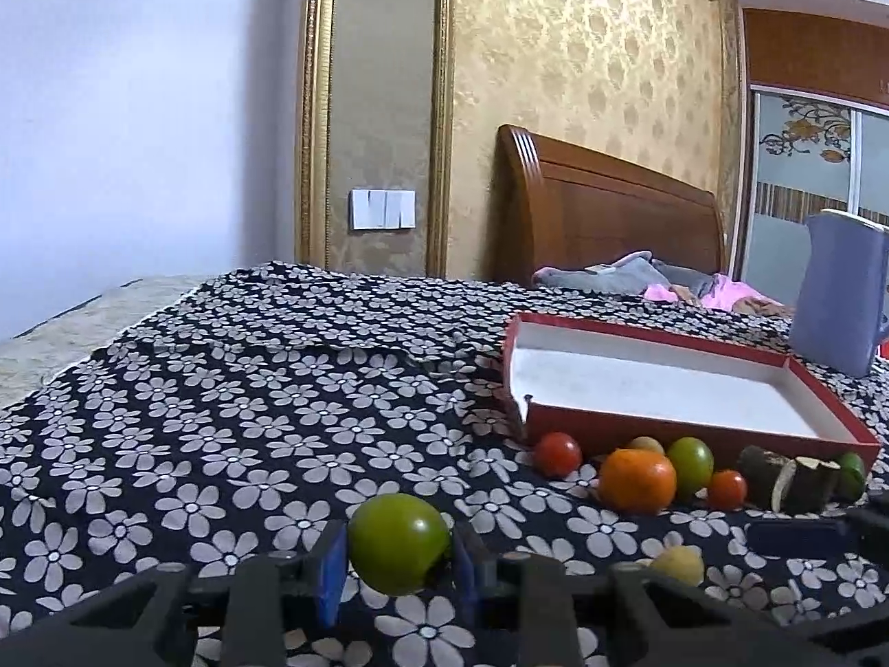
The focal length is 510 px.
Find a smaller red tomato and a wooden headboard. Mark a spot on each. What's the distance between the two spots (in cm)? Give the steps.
Smaller red tomato: pixel (556, 455), depth ≈ 29.4 cm
Wooden headboard: pixel (576, 207), depth ≈ 144.3 cm
Difference in the image plane ≈ 79.1 cm
Depth difference = 144.3 - 29.4 = 114.9 cm
Total distance = √(difference in the image plane² + depth difference²) = √(79.1² + 114.9²) = 139.5 cm
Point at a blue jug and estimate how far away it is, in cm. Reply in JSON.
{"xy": [839, 328], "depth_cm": 52.7}
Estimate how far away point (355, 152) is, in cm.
100.8
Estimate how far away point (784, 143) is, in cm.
246.2
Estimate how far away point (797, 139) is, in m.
2.365
